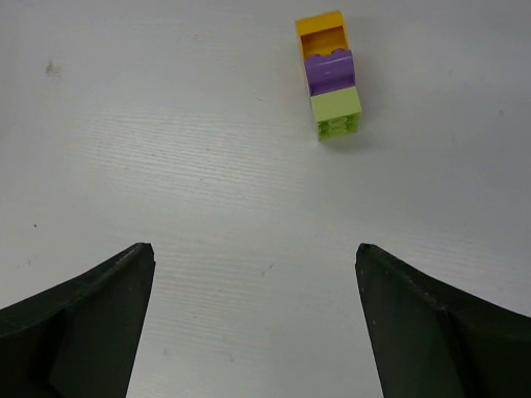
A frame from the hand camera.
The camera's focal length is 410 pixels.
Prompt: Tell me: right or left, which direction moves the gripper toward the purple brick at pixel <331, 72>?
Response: right

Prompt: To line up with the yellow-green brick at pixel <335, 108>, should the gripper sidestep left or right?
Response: right

